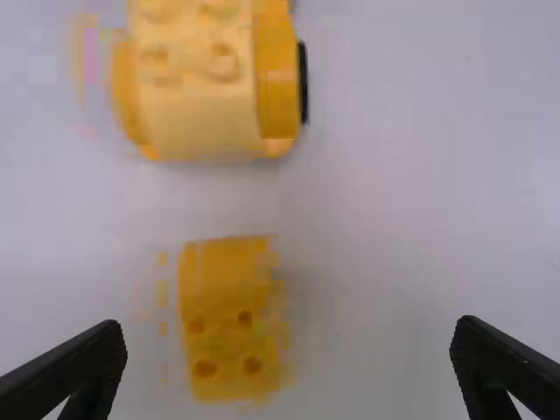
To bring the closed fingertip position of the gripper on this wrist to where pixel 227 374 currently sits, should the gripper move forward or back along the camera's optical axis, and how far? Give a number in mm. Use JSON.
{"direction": "forward", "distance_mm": 18}

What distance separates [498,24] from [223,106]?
10.3cm

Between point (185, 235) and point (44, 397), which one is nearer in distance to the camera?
point (44, 397)

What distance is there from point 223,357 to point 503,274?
0.355ft

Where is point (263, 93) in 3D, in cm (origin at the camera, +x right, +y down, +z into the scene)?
(-0.6, -3.2, 9.2)

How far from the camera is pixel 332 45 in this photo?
12.0cm

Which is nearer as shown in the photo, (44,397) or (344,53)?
(44,397)

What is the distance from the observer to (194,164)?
0.411 ft

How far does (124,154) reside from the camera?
0.410 ft

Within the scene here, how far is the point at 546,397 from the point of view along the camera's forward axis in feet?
0.204

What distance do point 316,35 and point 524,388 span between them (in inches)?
4.59

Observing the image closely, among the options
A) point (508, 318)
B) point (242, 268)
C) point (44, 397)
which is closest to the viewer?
point (44, 397)

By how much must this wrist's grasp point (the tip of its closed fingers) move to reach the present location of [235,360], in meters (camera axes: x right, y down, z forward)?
(-0.018, 0.014, 0.018)

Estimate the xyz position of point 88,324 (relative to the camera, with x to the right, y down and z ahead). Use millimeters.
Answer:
(-78, 44, 133)

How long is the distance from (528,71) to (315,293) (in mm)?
112

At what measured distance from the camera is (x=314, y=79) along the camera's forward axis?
4.79 inches

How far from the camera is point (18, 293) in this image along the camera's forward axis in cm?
13.2

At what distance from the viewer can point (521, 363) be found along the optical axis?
0.068 metres

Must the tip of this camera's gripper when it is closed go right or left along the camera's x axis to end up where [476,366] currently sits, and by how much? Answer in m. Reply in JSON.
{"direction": "right", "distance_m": 0.046}

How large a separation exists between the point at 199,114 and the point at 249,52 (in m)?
0.020

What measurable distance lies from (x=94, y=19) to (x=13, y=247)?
0.295 feet

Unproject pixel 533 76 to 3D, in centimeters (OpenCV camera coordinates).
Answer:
(8.8, -4.9, 12.1)

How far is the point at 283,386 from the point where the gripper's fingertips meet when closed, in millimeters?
54

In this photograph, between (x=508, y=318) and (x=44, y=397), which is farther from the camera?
(x=508, y=318)

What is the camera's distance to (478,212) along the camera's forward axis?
0.417 feet

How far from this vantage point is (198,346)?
111 millimetres

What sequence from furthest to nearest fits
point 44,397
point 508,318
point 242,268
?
1. point 508,318
2. point 242,268
3. point 44,397
